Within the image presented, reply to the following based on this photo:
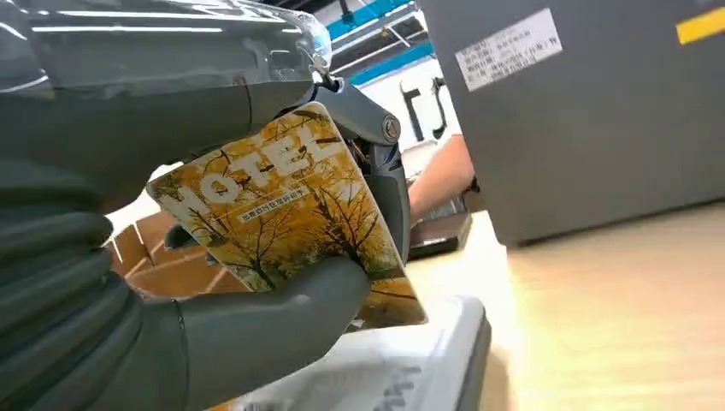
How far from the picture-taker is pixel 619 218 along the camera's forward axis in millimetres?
277

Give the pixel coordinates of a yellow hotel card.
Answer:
[285,215]

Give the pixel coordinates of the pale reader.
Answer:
(402,369)
